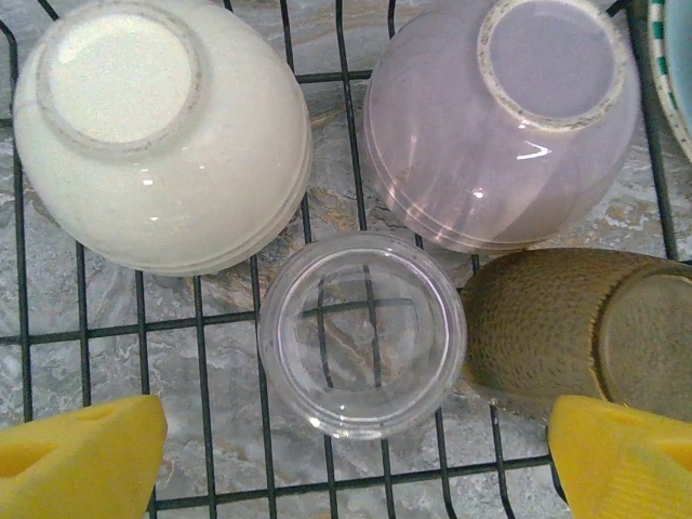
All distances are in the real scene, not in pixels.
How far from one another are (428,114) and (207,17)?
83 millimetres

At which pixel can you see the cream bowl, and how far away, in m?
(162, 135), 0.130 m

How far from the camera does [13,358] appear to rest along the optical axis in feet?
0.672

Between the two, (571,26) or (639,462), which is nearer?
(639,462)

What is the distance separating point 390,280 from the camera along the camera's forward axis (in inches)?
4.61

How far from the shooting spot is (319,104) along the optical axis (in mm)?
225

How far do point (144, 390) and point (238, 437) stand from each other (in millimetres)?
52

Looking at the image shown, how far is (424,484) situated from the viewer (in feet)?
0.689

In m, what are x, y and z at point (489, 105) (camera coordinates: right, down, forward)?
(0.044, -0.050, 0.136)

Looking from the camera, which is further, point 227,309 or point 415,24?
point 227,309

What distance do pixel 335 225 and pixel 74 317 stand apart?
0.452ft

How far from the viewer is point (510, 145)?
0.138 meters

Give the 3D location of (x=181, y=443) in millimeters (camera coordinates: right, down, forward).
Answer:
(-83, 90, 206)

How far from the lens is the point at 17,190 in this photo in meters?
0.195

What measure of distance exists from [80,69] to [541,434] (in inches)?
9.78

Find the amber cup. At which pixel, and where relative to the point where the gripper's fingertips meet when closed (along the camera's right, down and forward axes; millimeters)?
[573,324], offset (62, -16, 28)

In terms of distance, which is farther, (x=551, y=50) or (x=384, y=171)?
(x=384, y=171)

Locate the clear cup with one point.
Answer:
(362, 335)

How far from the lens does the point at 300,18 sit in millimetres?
229

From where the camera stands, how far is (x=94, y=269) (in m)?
0.211
